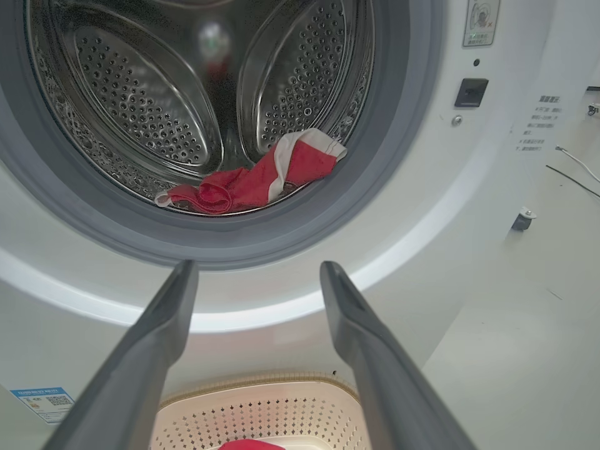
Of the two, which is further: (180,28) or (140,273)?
(180,28)

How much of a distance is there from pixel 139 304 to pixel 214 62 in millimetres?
405

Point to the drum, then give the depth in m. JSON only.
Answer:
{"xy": [259, 265], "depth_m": 0.300}

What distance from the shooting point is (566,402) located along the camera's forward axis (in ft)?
1.725

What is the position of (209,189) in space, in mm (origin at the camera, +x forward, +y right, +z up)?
(361, -110, 42)

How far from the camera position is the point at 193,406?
33.9 centimetres

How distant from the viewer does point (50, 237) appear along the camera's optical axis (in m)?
0.232

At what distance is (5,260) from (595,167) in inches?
78.18

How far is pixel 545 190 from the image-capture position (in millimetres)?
1203

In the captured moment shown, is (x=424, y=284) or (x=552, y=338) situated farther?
(x=552, y=338)

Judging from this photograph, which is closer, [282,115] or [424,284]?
[424,284]

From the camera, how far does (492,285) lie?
754 millimetres

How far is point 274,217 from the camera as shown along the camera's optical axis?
315 mm

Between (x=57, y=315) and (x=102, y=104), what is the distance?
42.5 cm

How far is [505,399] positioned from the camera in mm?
521

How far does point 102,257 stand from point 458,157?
32.8cm

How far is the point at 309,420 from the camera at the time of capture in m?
0.402

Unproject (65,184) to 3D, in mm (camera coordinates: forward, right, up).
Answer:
(215, -182, 32)
